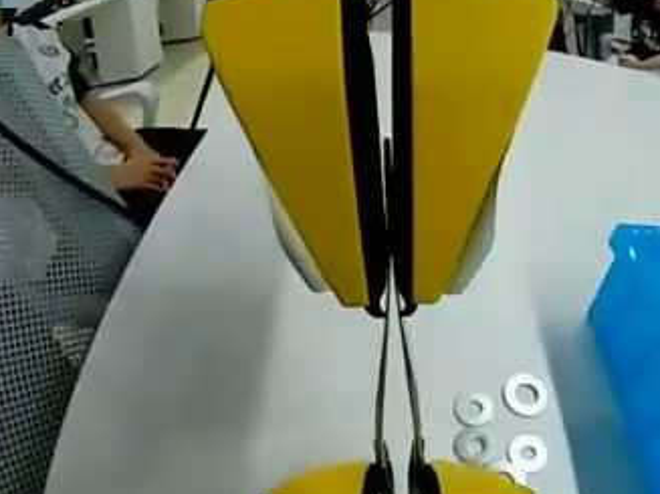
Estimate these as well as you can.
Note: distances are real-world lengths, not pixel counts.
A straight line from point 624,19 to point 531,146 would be 217.1cm long.
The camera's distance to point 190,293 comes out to 20.9cm.
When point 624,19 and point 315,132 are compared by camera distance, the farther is point 624,19.
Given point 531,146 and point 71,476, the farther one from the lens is point 531,146.
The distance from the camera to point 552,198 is 26.2cm.
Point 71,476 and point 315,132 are 17.2cm apart.
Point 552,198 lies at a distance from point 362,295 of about 25.6cm.
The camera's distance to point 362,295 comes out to 5.5cm.
